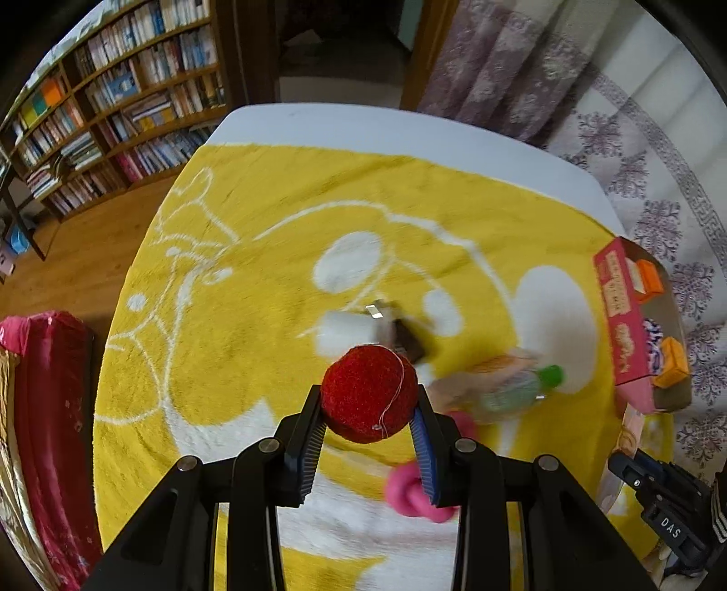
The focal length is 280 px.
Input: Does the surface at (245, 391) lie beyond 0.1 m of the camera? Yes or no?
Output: Yes
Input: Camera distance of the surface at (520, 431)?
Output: Roughly 0.211 m
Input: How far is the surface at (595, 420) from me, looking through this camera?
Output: Roughly 0.218 m
